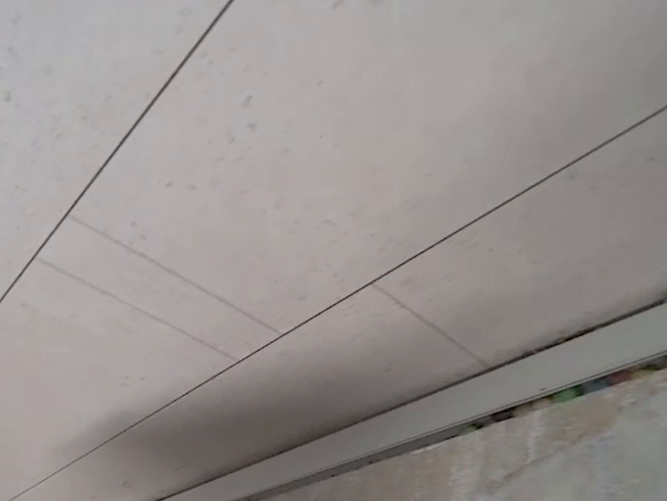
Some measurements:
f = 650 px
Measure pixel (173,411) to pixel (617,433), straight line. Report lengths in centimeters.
My estimate is 26.0 cm.
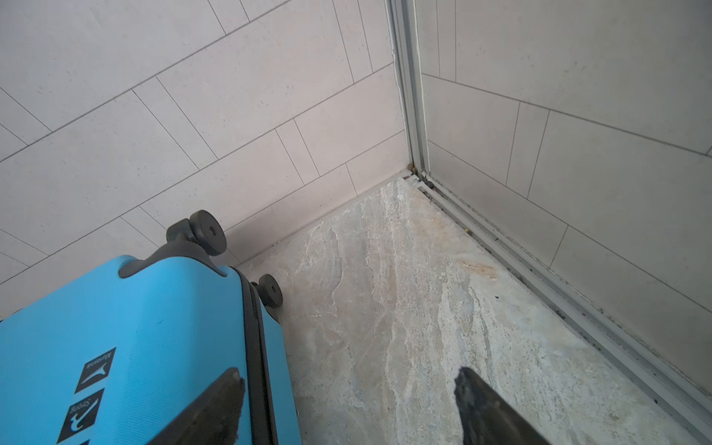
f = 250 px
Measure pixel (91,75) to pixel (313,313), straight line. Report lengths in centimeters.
My estimate is 43.5 cm.
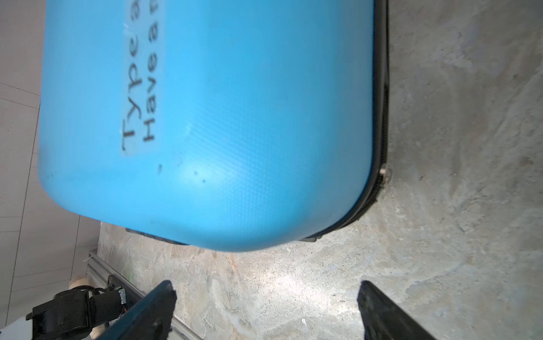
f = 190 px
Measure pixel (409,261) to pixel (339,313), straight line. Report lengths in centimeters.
My estimate is 9.2 cm.
